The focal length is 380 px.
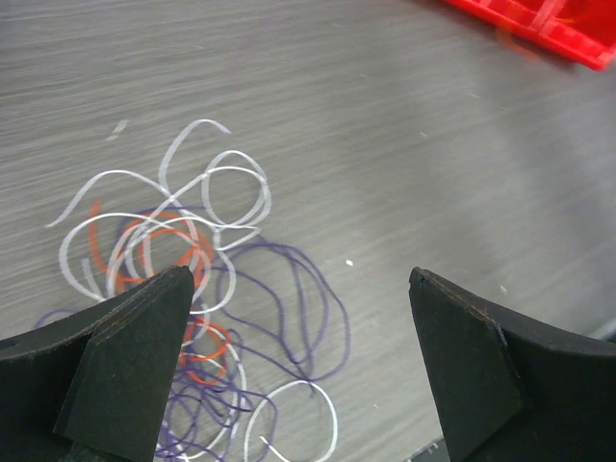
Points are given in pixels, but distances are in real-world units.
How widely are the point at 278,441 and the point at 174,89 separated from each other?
12.79 inches

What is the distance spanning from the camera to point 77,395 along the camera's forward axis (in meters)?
0.074

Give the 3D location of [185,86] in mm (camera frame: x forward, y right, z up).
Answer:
(349, -115, 136)

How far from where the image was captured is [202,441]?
30.0 centimetres

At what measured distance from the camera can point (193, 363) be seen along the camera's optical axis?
0.308 m

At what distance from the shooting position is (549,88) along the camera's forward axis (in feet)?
1.623

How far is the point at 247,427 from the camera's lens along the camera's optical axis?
310 millimetres

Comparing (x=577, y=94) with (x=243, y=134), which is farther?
(x=577, y=94)

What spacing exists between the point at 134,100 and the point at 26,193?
4.59 inches

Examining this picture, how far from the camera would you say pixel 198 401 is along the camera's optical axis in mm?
304

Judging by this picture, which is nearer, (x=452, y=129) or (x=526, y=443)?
(x=526, y=443)

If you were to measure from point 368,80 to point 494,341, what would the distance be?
1.243 feet

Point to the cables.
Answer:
(202, 289)

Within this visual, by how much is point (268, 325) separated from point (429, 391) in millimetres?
174

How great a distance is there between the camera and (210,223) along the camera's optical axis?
0.332m

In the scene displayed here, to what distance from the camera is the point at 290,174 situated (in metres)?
0.364

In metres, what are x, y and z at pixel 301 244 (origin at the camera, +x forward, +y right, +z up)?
(0.355, -0.007, -0.011)
